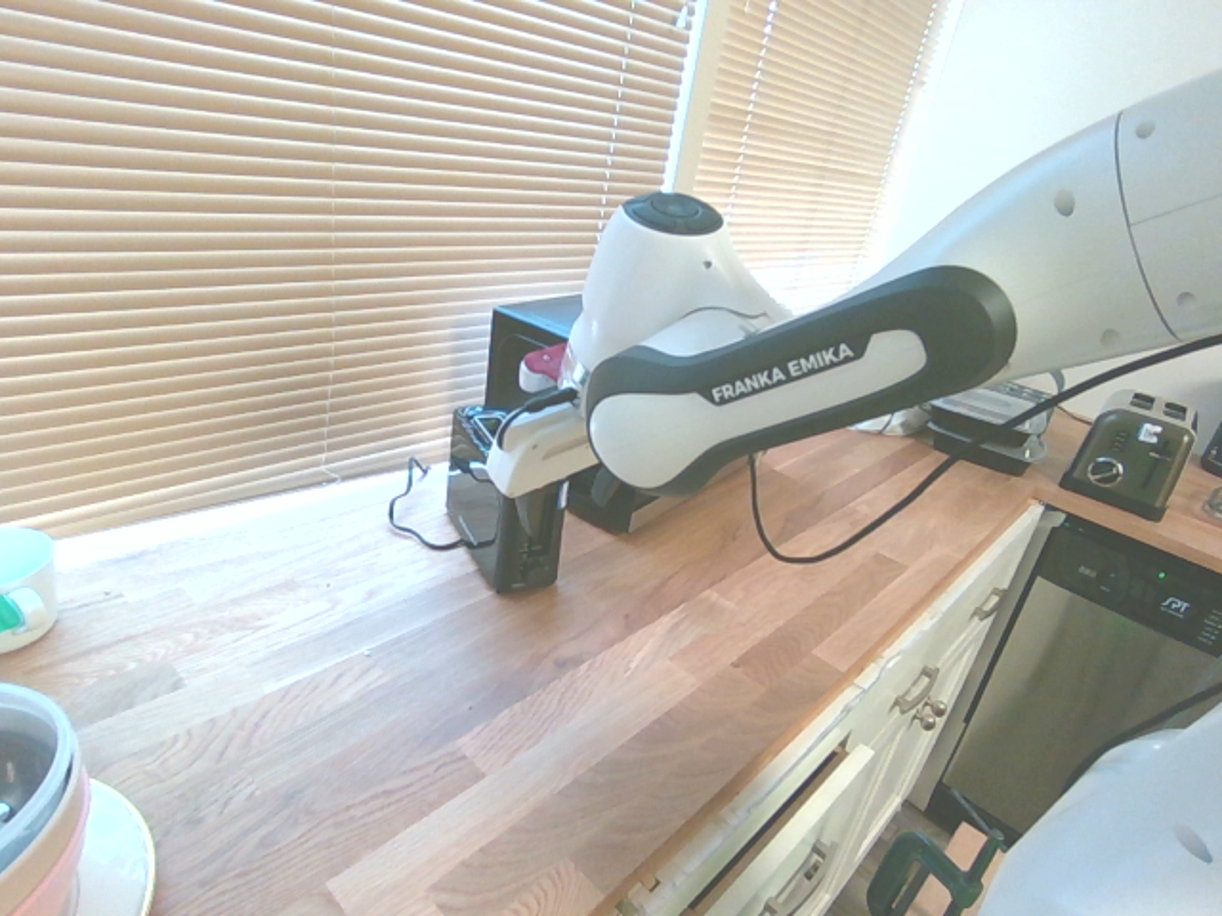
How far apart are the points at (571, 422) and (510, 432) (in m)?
0.05
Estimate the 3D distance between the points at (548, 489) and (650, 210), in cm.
27.3
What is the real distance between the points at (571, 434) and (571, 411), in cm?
1.9
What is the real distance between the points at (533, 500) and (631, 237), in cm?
26.9
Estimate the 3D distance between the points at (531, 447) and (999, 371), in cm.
34.4
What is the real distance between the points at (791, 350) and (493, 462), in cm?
30.7
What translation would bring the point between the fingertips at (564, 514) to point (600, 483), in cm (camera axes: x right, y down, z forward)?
3.6, -3.0, 0.5
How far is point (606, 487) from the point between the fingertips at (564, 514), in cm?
5.0
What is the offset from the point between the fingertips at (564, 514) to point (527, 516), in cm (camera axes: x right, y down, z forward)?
-3.1, -0.2, -5.3
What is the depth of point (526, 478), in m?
0.63
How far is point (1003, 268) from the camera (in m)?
0.34
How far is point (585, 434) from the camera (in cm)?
64.0
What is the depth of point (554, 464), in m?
0.64
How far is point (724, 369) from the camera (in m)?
0.42
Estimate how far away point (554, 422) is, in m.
0.60
